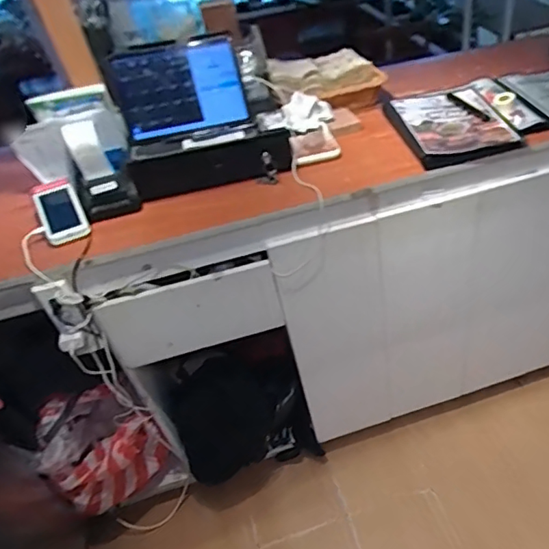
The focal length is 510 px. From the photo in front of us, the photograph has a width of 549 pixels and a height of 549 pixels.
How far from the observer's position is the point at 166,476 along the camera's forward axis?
157.6cm

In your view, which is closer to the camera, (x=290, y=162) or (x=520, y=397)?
(x=290, y=162)

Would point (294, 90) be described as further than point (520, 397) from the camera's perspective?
No

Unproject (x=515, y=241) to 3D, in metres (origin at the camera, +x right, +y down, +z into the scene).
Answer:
(0.647, -0.085, 1.299)

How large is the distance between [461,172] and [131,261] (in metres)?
0.729

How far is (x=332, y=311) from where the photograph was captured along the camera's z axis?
1293mm

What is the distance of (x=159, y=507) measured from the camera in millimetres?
1621

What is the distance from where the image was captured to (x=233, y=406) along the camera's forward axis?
1.489 meters

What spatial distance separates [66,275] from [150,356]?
263mm

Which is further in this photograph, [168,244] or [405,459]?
[405,459]

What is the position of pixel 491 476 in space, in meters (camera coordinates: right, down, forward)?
(0.690, 0.643, 1.443)

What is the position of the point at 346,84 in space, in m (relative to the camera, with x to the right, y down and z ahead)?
(0.192, -0.459, 1.359)

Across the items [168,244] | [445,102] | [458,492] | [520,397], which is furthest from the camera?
[520,397]

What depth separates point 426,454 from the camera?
5.008ft

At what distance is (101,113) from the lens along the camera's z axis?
119.0 cm

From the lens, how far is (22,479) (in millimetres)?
1325

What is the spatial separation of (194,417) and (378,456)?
0.591 m

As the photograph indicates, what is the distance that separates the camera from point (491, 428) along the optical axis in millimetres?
1557

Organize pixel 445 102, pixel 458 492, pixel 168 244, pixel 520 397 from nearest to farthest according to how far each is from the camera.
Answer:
pixel 168 244, pixel 445 102, pixel 458 492, pixel 520 397

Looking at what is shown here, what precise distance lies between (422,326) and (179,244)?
2.341ft

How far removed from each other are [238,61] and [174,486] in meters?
1.201

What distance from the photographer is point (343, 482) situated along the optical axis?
59.84 inches

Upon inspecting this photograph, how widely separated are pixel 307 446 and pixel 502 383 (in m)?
0.714
